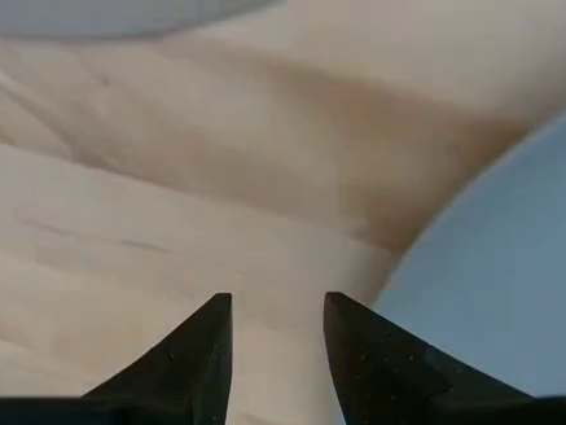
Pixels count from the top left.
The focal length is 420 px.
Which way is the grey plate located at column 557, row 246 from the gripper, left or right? right
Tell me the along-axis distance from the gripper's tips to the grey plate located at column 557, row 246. about 28 mm
